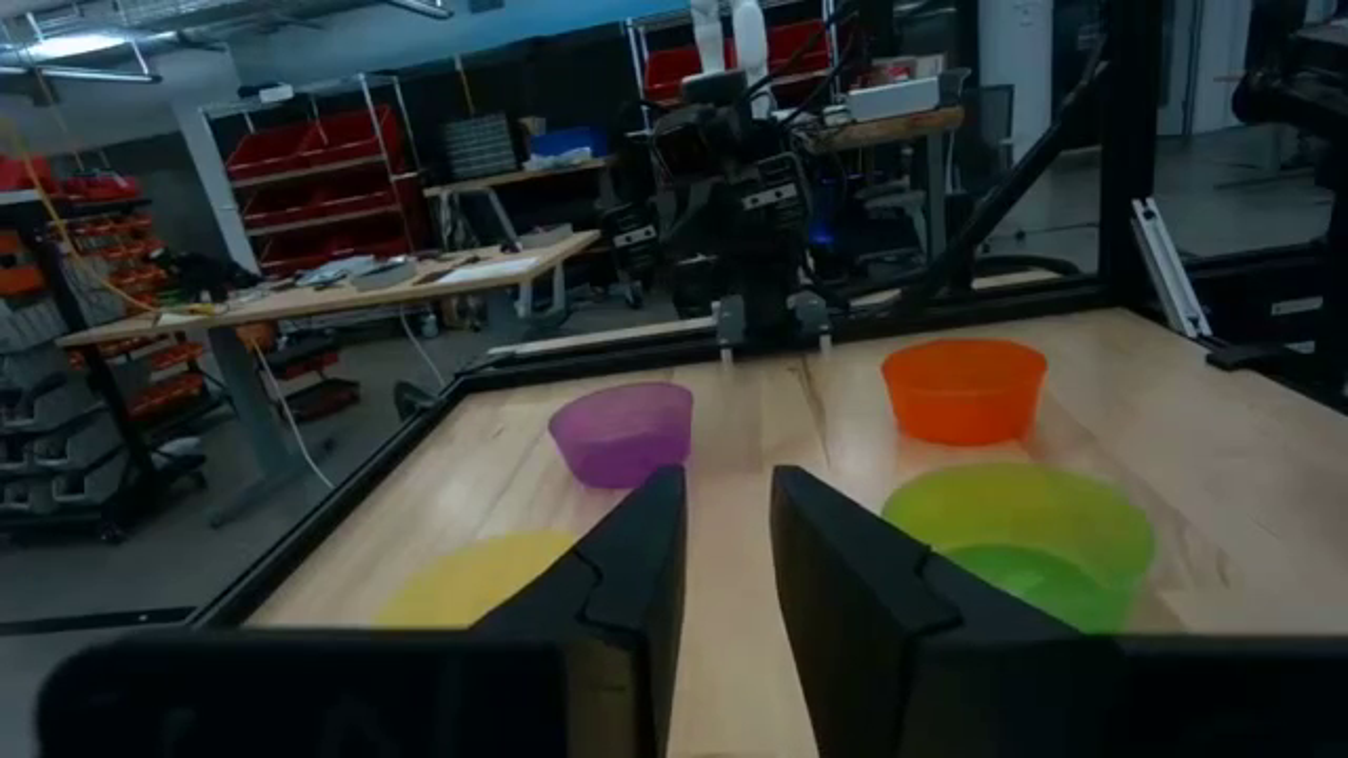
<question>will need to grip the bowl seen at x=639, y=445, how wide is it
Answer in cm.</question>
<answer>11.1</answer>
